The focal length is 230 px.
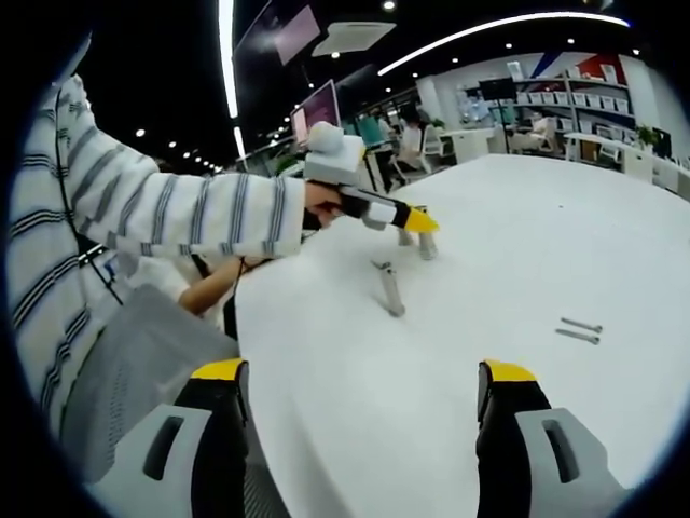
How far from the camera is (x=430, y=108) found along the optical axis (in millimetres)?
4592

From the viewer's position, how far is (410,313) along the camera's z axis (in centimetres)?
23.8

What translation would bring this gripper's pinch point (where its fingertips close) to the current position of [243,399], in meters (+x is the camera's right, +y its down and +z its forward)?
(-0.074, 0.023, -0.015)

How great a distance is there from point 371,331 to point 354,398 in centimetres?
7.9

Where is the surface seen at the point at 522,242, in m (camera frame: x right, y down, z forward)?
(0.243, -0.031, 0.269)

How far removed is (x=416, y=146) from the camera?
7.107ft

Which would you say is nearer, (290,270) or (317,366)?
(317,366)

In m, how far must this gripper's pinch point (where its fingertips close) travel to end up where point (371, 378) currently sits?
0.072

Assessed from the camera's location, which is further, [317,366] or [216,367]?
[317,366]

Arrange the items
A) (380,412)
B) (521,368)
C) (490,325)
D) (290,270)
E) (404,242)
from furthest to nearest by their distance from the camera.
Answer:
(290,270) > (404,242) > (490,325) > (380,412) > (521,368)

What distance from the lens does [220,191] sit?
0.765 ft

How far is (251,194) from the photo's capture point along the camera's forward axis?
9.64 inches

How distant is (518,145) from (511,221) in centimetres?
403.3

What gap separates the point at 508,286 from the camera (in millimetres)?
216

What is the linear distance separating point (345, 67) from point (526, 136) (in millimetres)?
3592

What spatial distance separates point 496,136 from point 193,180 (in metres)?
4.120

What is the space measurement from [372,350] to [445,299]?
0.321 ft

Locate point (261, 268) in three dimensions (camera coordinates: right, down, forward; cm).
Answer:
(-21.3, 1.1, 48.4)

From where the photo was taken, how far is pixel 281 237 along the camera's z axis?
0.267 metres

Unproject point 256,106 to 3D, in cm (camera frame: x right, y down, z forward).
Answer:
(-203.8, -319.5, 351.6)

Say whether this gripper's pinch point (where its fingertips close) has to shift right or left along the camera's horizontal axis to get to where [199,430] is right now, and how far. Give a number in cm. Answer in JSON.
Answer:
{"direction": "left", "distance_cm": 7.5}

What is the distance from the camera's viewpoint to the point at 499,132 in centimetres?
276.7

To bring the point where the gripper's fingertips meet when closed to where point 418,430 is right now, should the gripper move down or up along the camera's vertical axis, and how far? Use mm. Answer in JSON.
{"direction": "down", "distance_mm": 60}

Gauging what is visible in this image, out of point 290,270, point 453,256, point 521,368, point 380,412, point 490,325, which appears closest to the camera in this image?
point 521,368

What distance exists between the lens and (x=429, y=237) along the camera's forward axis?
0.299m

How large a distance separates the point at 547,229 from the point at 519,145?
405.8 cm
